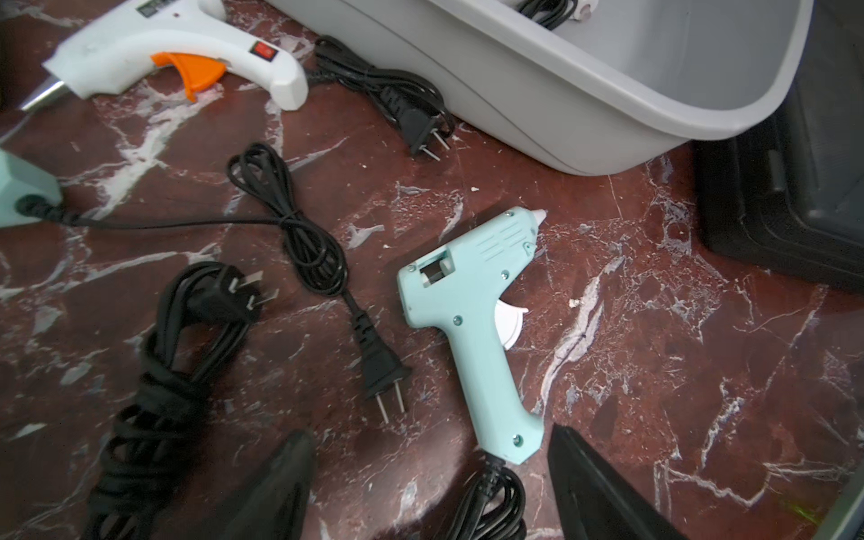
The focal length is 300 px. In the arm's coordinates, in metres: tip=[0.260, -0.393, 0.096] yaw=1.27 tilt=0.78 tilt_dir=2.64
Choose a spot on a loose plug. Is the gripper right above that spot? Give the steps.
Loose plug: at (381, 373)
Where the gripper would land: (402, 407)
Gap right in the image ≈ -0.014 m
Gap up in the image ≈ 0.017 m
Image right, in the arm's axes = (cos(yaw), sin(yaw)) = (cos(1.27), sin(1.27)) = (0.296, 0.955)
Image up, in the arm's axes = (-sin(yaw), cos(yaw)) = (-0.955, 0.296)
Move = gap right * image right + gap up * image up = -0.014 * (0.296, 0.955) + 0.017 * (-0.955, 0.296) = (-0.020, -0.008) m
New position = tip + move = (0.260, -0.393) + (-0.020, -0.008) = (0.240, -0.401) m
Distance to move = sqrt((-0.020)^2 + (-0.008)^2) = 0.022 m
Lined up (within 0.02 m)? 0.022 >= 0.02, so no
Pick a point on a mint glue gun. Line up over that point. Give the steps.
Mint glue gun: at (467, 299)
Where the gripper would land: (402, 407)
Gap right in the image ≈ 0.032 m
Gap up in the image ≈ 0.054 m
Image right, in the arm's axes = (cos(yaw), sin(yaw)) = (cos(1.27), sin(1.27)) = (0.296, 0.955)
Image up, in the arm's axes = (-sin(yaw), cos(yaw)) = (-0.955, 0.296)
Move = gap right * image right + gap up * image up = 0.032 * (0.296, 0.955) + 0.054 * (-0.955, 0.296) = (-0.042, 0.047) m
New position = tip + move = (0.260, -0.393) + (-0.042, 0.047) = (0.218, -0.346) m
Distance to move = sqrt((-0.042)^2 + 0.047^2) = 0.063 m
Lined up to begin with (within 0.02 m)? 0.063 >= 0.02, so no
